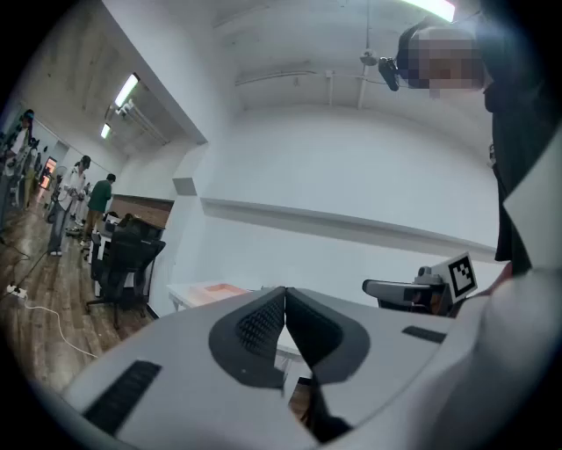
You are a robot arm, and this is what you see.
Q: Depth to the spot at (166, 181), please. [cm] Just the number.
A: 167.3
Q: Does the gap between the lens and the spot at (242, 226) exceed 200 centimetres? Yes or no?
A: no
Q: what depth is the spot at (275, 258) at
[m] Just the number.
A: 1.091
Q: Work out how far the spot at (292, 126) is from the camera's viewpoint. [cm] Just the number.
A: 136.2
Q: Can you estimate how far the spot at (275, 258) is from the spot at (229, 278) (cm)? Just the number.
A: 47.3
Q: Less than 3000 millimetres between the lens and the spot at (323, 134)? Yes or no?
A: yes
